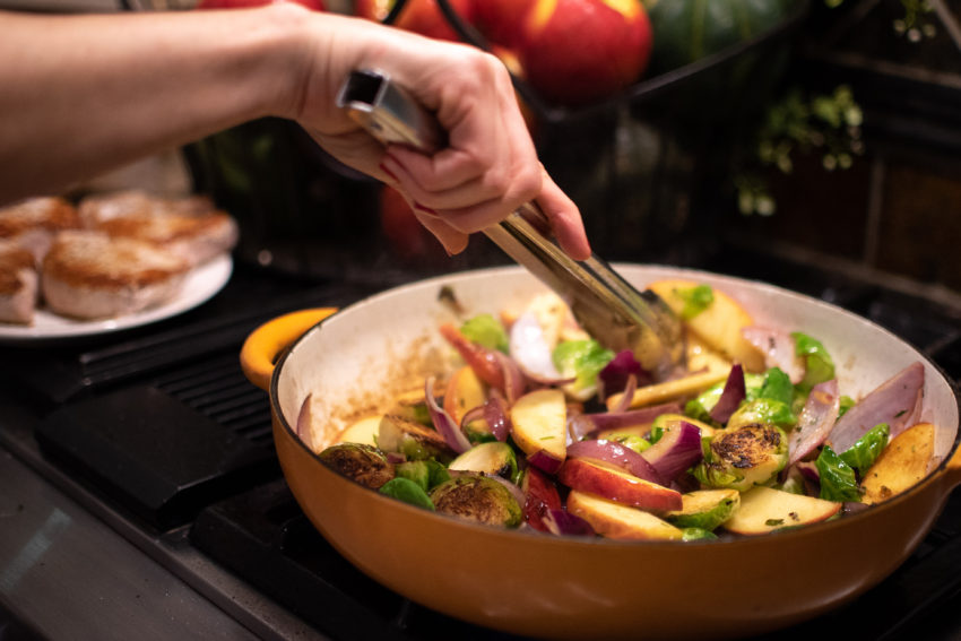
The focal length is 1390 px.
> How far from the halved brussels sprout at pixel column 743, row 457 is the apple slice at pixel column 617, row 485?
59 mm
